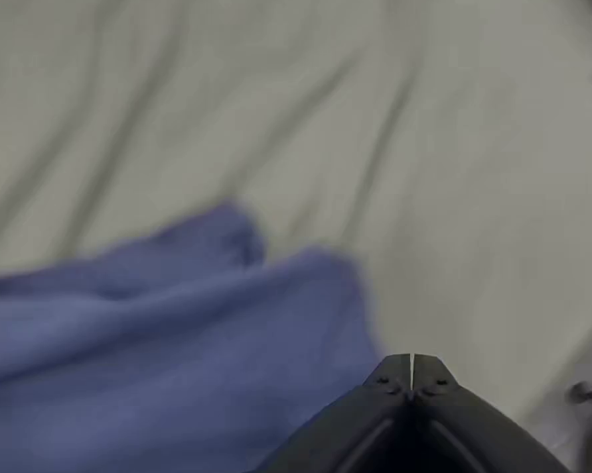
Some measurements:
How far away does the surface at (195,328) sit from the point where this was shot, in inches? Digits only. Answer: 6.9
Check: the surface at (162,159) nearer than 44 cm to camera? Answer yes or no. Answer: yes
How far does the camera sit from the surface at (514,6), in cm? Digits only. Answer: 39.6
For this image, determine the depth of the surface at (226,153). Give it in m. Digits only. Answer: 0.207
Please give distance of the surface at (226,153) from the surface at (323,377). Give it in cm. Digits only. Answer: 12.9
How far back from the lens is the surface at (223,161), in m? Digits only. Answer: 0.205
